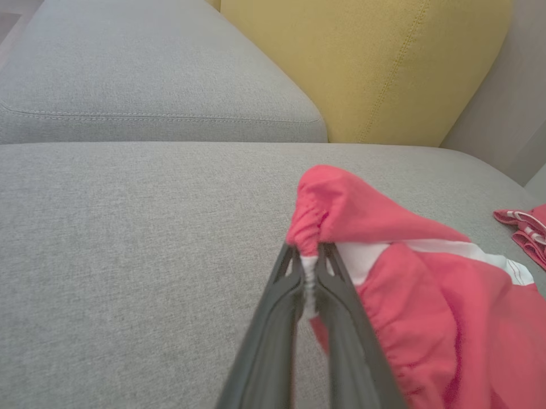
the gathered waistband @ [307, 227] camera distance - 88mm
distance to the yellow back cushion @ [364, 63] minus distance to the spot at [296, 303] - 458mm
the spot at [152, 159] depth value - 294mm
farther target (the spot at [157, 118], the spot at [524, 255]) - The spot at [157, 118]
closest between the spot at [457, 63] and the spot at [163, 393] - The spot at [163, 393]
